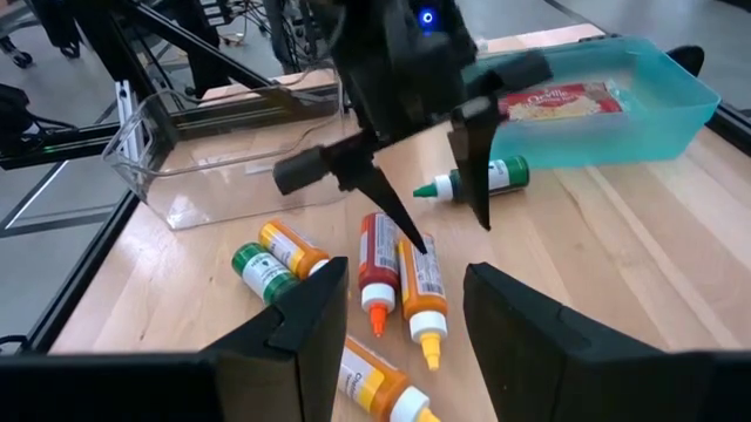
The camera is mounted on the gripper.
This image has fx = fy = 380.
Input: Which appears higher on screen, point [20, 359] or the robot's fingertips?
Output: the robot's fingertips
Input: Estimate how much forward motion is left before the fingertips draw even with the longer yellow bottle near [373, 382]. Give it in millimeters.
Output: approx. 99 millimeters
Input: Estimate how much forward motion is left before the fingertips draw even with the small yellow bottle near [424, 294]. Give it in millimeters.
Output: approx. 157 millimeters
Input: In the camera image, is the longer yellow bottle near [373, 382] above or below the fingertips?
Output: below
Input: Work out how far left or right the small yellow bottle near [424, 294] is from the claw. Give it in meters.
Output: 0.03 meters right
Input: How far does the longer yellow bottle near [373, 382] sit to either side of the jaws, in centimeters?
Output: 1 centimeter left
